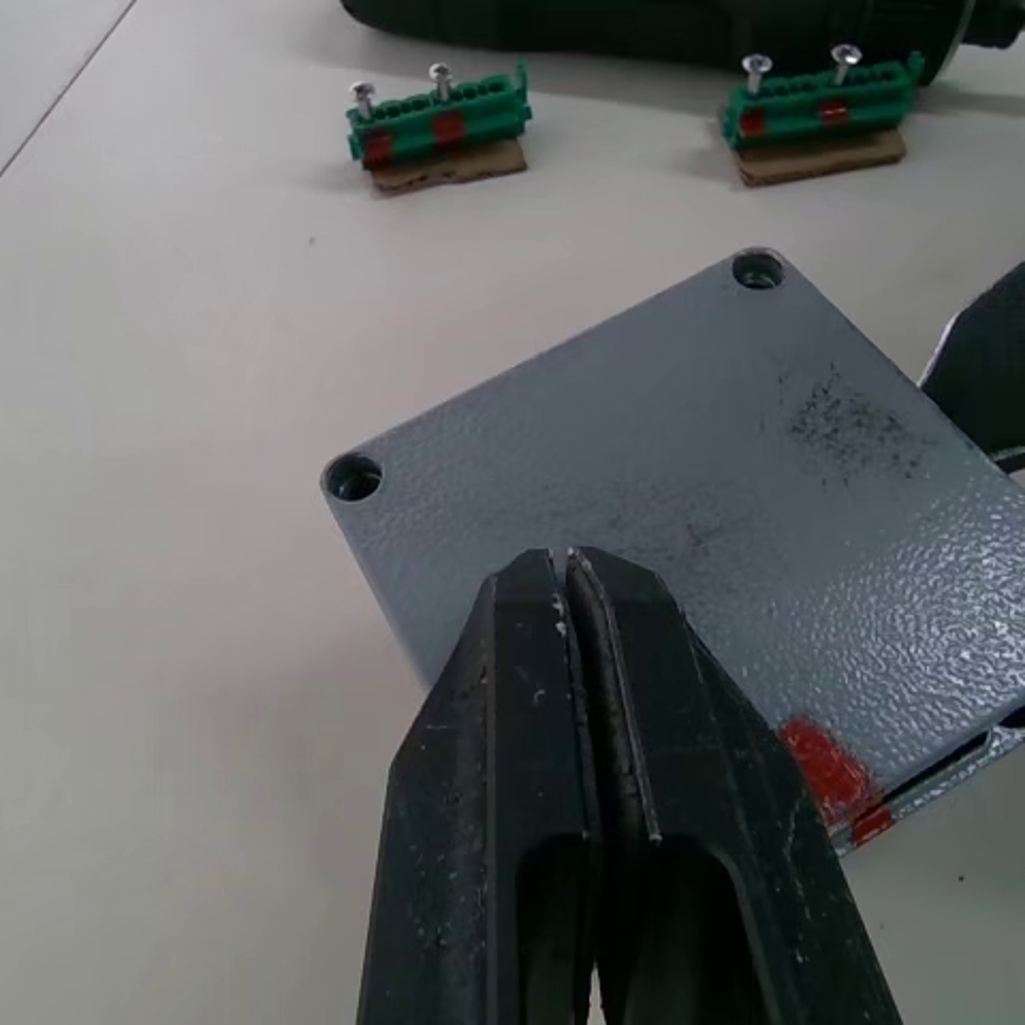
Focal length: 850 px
[request] Which lateral direction should the small screw be displaced in so that it is horizontally centred in the frame, the camera remaining stationary?
[reply] left
[request] So the gripper opens to 3 centimetres. Is the green connector strip narrow enough for it?
[reply] yep
